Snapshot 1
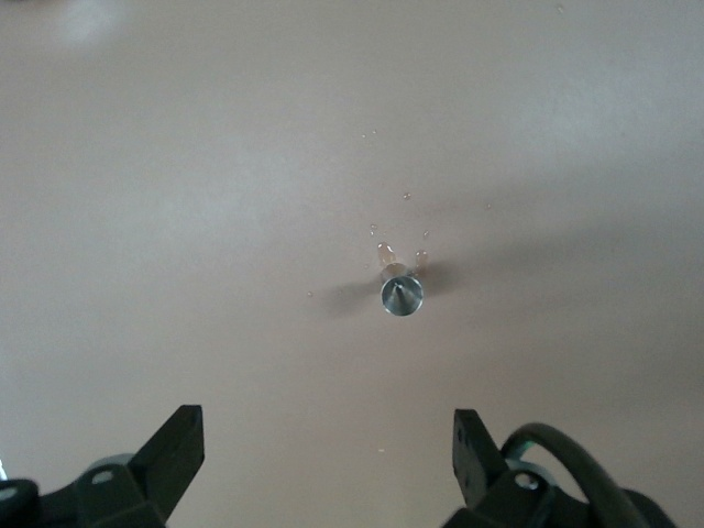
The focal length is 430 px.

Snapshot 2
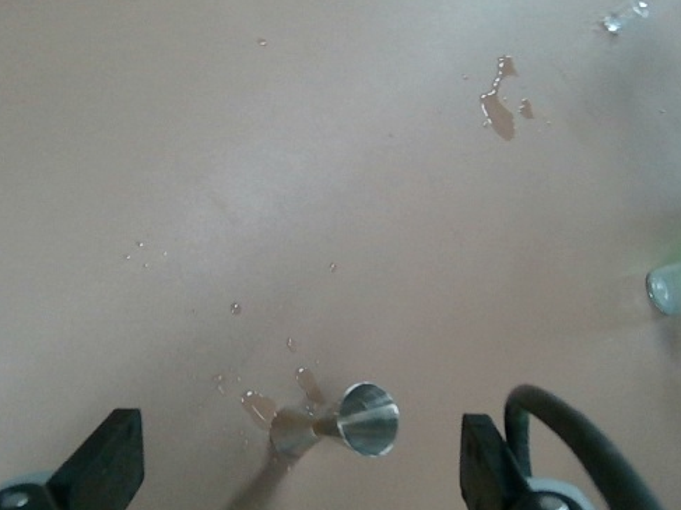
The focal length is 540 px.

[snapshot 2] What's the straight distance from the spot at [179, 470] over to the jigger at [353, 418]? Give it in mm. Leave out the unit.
137
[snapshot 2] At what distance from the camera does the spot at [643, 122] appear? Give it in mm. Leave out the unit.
1007
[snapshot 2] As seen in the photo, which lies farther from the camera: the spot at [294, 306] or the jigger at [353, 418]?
spot at [294, 306]
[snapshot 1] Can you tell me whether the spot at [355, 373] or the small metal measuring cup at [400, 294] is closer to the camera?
small metal measuring cup at [400, 294]
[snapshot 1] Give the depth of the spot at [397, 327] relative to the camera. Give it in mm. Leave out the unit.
610
